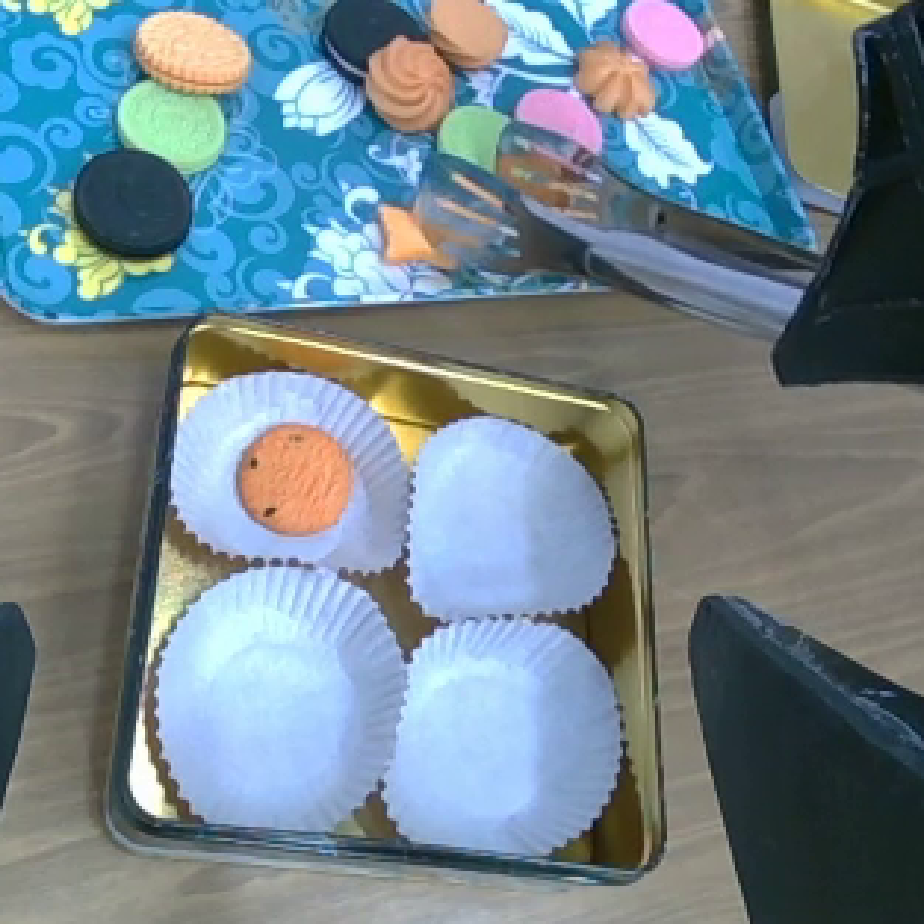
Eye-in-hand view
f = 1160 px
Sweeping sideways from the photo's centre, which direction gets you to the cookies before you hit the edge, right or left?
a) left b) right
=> a
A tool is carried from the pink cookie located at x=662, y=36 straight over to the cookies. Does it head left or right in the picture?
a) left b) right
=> a
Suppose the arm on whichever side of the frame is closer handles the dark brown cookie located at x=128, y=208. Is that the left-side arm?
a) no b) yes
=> b
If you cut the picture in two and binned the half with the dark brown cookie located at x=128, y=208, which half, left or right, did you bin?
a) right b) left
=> b
